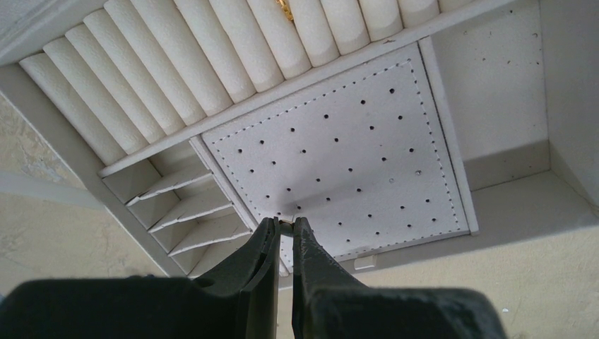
### Can you tell if pixel [181, 211] is more than 9.6 centimetres away from the camera?
yes

### Which one is more distant from the lens: pixel [207, 58] or pixel [170, 219]?
pixel [170, 219]

### Between pixel [140, 131] and pixel [9, 128], what's closest to the camera?
pixel [140, 131]

